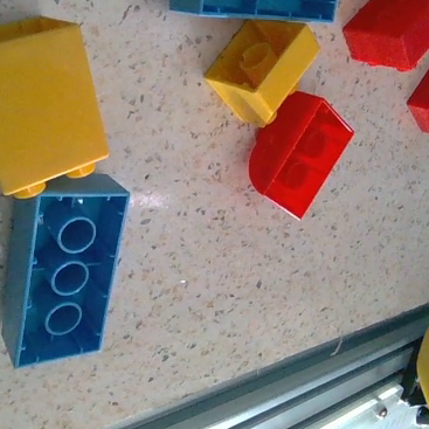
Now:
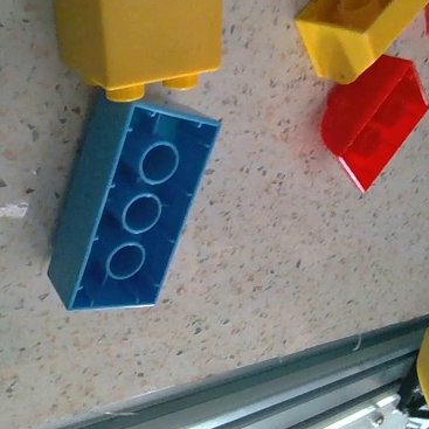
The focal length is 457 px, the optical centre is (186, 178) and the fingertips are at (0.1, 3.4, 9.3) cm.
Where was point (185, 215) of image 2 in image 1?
[112, 272]
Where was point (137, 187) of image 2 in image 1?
[60, 258]
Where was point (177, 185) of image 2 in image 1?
[100, 249]
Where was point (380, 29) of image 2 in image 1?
[272, 84]
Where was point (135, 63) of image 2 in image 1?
[24, 170]
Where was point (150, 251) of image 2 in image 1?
[86, 307]
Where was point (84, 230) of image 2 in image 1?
[19, 302]
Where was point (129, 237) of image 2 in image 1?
[62, 300]
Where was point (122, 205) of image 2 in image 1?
[50, 275]
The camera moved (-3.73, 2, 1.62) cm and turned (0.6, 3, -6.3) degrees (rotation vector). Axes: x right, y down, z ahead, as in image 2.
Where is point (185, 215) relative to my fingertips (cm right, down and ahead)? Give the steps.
Match in image 1: (112, 272)
Lens distortion: small
With the camera's turn undone = (112, 272) rotated by (-0.6, -3, 6.3) degrees = (77, 268)
Shift in x = 77 - 185 = -108 px
Pixels from centre = 77 - 186 = -109 px
Depth = (focal length * move right - pixels from centre * move ahead) / shift = (457 * (-3.73) - (-109) * 1.62) / (-108) = (-1704.61 - (-176.58)) / (-108) = -1528.03 / (-108) = 14.1 cm
Right of the camera = (x - centre x) * depth / focal length = (185 - 186) * 14.1 / 457 = 0.0 cm
Down from the camera = (y - centre y) * depth / focal length = (215 - 178) * 14.1 / 457 = 1.1 cm
From the fingertips = (right, down, depth) - fingertips = (0.0, 1.1, 14.1) - (0.1, 3.4, 9.3) = (-0.1, -2.3, 4.8) cm
Is that point where the fingertips would close? no
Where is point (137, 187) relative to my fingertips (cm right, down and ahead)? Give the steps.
Match in image 1: (60, 258)
Lens distortion: small
With the camera's turn undone = (60, 258) rotated by (-0.6, -3, 6.3) degrees = (25, 248)
Shift in x = 25 - 137 = -112 px
Pixels from centre = 25 - 186 = -161 px
Depth = (focal length * move right - pixels from centre * move ahead) / shift = (457 * (-3.73) - (-161) * 1.62) / (-112) = (-1704.61 - (-260.82)) / (-112) = -1443.79 / (-112) = 12.9 cm
Right of the camera = (x - centre x) * depth / focal length = (137 - 186) * 12.9 / 457 = -1.4 cm
Down from the camera = (y - centre y) * depth / focal length = (187 - 178) * 12.9 / 457 = 0.3 cm
From the fingertips = (right, down, depth) - fingertips = (-1.4, 0.3, 12.9) - (0.1, 3.4, 9.3) = (-1.5, -3.1, 3.6) cm
Is that point where the fingertips would close? no
